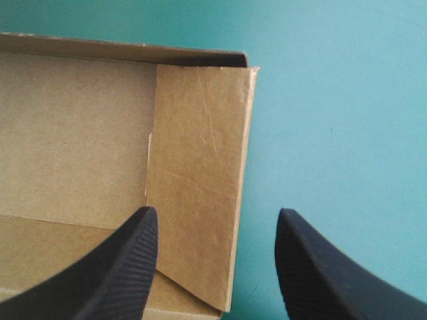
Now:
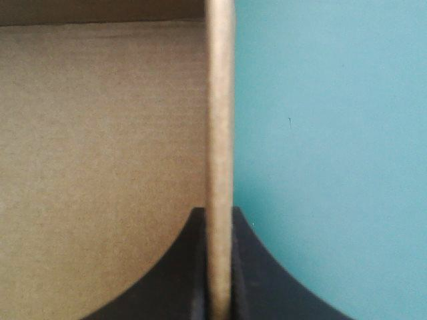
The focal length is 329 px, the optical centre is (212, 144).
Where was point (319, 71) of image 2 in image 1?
[369, 82]
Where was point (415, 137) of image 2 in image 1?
out of view
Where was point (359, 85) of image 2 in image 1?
[406, 104]
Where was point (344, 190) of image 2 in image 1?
[375, 207]
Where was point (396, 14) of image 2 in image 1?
out of view
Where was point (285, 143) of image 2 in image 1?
[324, 150]
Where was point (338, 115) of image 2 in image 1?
[381, 131]
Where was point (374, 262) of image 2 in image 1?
[392, 280]
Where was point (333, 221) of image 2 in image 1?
[360, 236]
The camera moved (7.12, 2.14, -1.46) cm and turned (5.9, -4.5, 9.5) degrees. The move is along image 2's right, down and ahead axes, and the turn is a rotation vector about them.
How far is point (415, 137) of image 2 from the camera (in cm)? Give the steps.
Same point in image 1: out of view, so can't triangulate
Depth ≈ 33.9 cm
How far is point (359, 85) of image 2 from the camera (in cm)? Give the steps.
Same point in image 1: (406, 104)
Lens distortion: small
Without the rotation = (406, 104) rotated by (-5.9, 4.5, -9.5) degrees = (433, 102)
Disparity in x = 433 − 359 = 74 px
Pixels from centre = 433 − 212 = 221 px
Depth = (focal length × move right − pixels from centre × move ahead) ÷ disparity = (329 × 7.12 − 221 × (-1.46)) ÷ 74 = (2342.48 − (-322.66)) ÷ 74 = 2665.14 ÷ 74 = 36.0 cm
